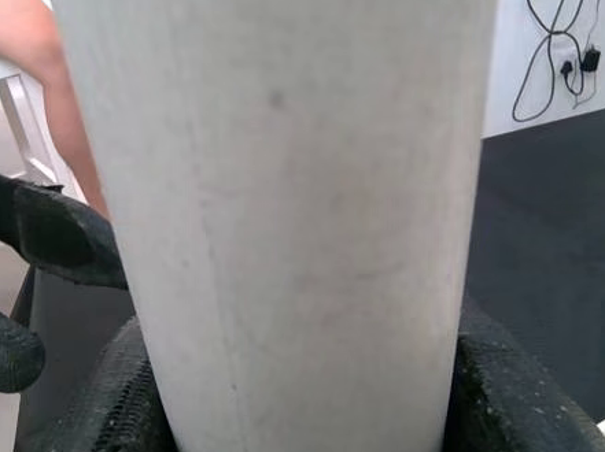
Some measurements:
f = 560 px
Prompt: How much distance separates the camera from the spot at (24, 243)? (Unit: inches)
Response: 7.1 in

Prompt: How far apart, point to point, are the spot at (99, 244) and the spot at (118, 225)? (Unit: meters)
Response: 0.119 m

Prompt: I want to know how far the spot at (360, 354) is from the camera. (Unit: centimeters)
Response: 5.4 cm

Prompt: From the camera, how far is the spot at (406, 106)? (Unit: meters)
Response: 0.048 m

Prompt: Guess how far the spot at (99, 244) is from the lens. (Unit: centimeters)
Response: 16.6 cm

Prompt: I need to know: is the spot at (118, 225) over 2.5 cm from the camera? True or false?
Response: True

